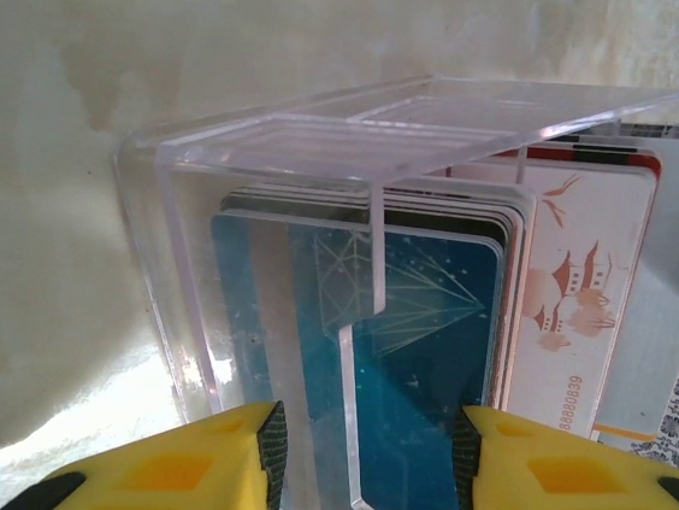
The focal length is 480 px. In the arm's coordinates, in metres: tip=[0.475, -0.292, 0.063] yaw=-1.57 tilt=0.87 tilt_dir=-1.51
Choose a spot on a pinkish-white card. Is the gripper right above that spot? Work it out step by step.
Pinkish-white card: pixel (592, 206)
Where the gripper would land: (356, 418)
Error right in the image ≈ 0.044 m
Error up in the image ≈ 0.040 m
Image right, in the arm's axes = (cos(yaw), sin(yaw)) = (cos(-1.57), sin(-1.57)) = (0.001, -1.000)
Image up, in the arm's axes = (-sin(yaw), cos(yaw)) = (1.000, 0.001)
Move = error right · image right + error up · image up = 0.044 · (0.001, -1.000) + 0.040 · (1.000, 0.001) = (0.040, -0.044) m
Target = tip + move = (0.475, -0.292) + (0.040, -0.044) = (0.515, -0.336) m
Distance to move = √(0.040² + (-0.044)²) = 0.059 m
Lined up (within 0.02 m)? 0.059 ≥ 0.02, so no
